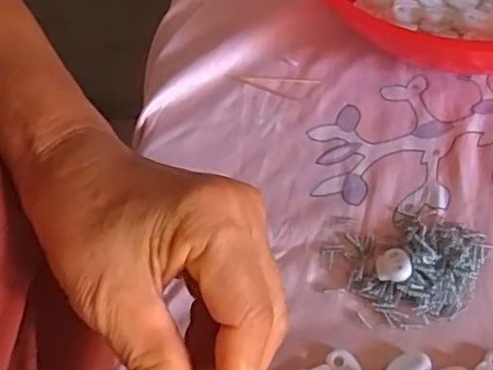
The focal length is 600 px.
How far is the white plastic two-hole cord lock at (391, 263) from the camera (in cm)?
33.3
